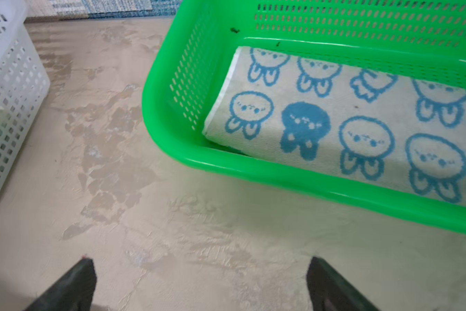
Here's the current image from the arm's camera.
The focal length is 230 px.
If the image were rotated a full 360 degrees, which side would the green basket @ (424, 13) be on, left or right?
right
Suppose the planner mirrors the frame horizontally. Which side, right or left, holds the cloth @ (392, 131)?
left
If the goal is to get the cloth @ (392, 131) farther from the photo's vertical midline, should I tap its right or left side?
left
